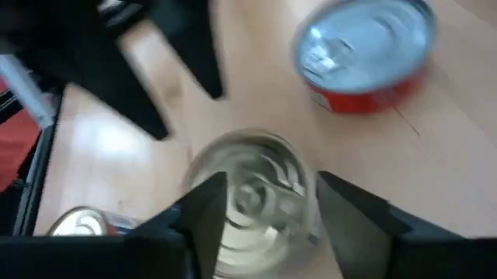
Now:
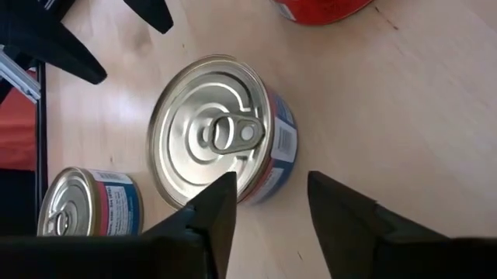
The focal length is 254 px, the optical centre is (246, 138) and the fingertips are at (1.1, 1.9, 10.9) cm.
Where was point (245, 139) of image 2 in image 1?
[285, 211]
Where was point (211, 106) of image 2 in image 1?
[248, 173]
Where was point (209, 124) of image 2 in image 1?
[248, 190]
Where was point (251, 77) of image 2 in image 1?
[295, 155]
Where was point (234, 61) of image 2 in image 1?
[278, 138]
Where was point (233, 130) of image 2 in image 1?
[273, 201]
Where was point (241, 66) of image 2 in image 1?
[285, 143]
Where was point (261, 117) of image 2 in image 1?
[301, 194]
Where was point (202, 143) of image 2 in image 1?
[237, 208]
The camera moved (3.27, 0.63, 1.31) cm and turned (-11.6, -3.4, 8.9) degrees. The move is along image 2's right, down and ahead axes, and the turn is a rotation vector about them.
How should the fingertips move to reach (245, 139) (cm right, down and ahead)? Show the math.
Same point in image 1: (285, 211)
Lens distortion: small
With the camera's turn undone = (285, 211) rotated by (11.6, 3.4, -8.9) degrees = (306, 151)
Shift in x = 306 − 245 = 61 px
Pixels from centre = 306 − 246 = 60 px
Depth = (focal length × move right − pixels from centre × move ahead) ÷ shift = (254 × 3.27 − 60 × 1.31) ÷ 61 = (830.58 − 78.6) ÷ 61 = 751.98 ÷ 61 = 12.3 cm
Right of the camera = (x − centre x) × depth ÷ focal length = (245 − 246) × 12.3 ÷ 254 = 0.0 cm
Down from the camera = (y − centre y) × depth ÷ focal length = (139 − 138) × 12.3 ÷ 254 = 0.0 cm
Offset = (right, down, depth) − fingertips = (0.0, 0.0, 12.3) − (1.1, 1.9, 10.9) = (-1.1, -1.9, 1.4) cm
If I closed now, would that point be between the fingertips? no
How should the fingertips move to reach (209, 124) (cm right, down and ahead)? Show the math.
Same point in image 1: (248, 190)
Lens distortion: small
With the camera's turn undone = (248, 190) rotated by (11.6, 3.4, -8.9) degrees = (267, 136)
Shift in x = 267 − 209 = 58 px
Pixels from centre = 267 − 246 = 21 px
Depth = (focal length × move right − pixels from centre × move ahead) ÷ shift = (254 × 3.27 − 21 × 1.31) ÷ 58 = (830.58 − 27.51) ÷ 58 = 803.07 ÷ 58 = 13.8 cm
Right of the camera = (x − centre x) × depth ÷ focal length = (209 − 246) × 13.8 ÷ 254 = -2.0 cm
Down from the camera = (y − centre y) × depth ÷ focal length = (124 − 138) × 13.8 ÷ 254 = -0.8 cm
Offset = (right, down, depth) − fingertips = (-2.0, -0.8, 13.8) − (1.1, 1.9, 10.9) = (-3.1, -2.7, 2.9) cm
If I closed now, would that point be between the fingertips? no
